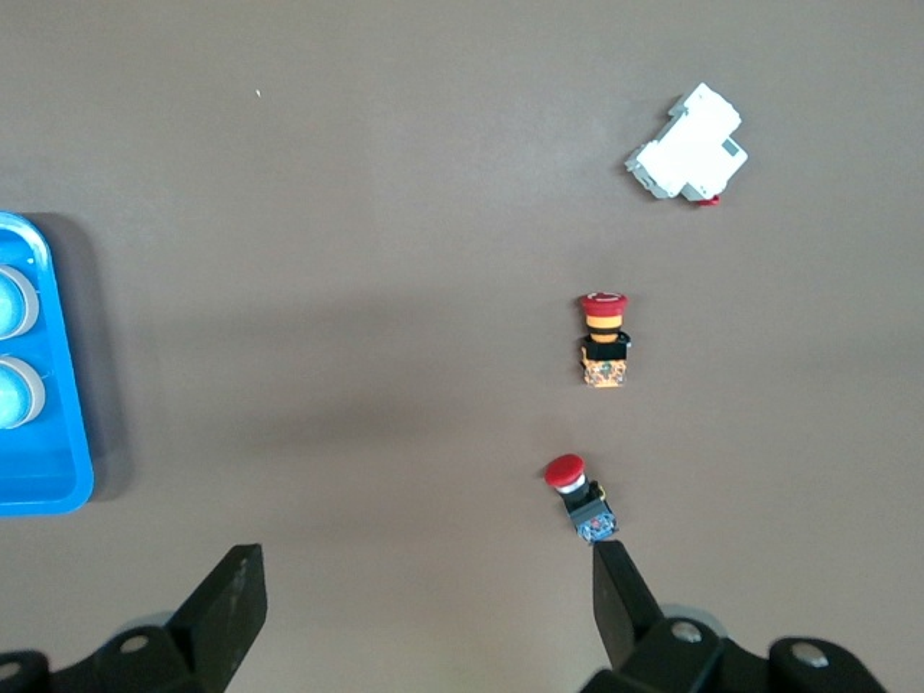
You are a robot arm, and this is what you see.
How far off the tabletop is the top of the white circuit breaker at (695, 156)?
0.033 m
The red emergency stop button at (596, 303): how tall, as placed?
0.030 m
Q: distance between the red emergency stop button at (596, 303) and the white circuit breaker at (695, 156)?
0.135 m
